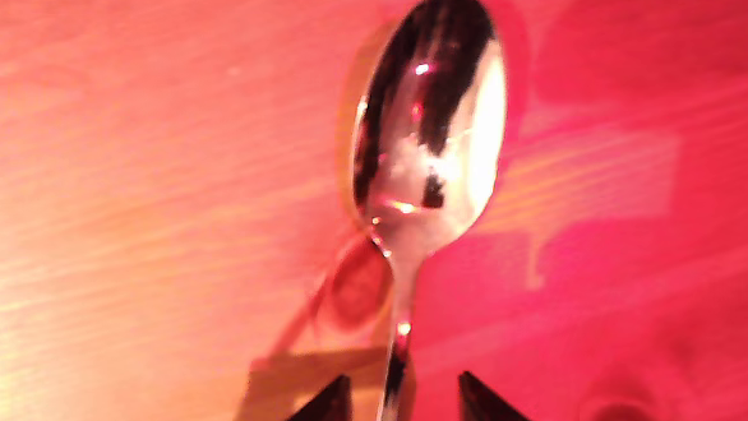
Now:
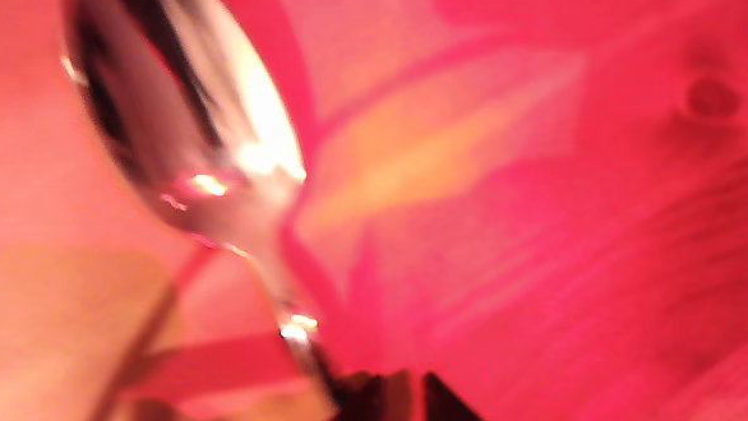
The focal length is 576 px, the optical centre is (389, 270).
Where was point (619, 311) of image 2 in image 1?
out of view
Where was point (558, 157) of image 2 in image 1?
out of view
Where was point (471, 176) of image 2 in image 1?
out of view
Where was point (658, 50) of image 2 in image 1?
out of view
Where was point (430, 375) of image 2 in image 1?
on the gripper
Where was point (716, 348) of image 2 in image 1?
out of view
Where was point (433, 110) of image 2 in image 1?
out of view
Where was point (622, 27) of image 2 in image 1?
out of view
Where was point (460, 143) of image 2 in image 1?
out of view
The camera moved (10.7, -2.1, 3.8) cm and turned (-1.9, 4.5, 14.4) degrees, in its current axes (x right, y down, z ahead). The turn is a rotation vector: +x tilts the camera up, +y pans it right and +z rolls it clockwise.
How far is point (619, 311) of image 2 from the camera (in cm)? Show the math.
In image 1: out of view, so can't triangulate
Estimated depth ≈ 16.2 cm
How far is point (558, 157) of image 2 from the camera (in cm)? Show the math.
In image 1: out of view, so can't triangulate
Estimated depth ≈ 15.5 cm
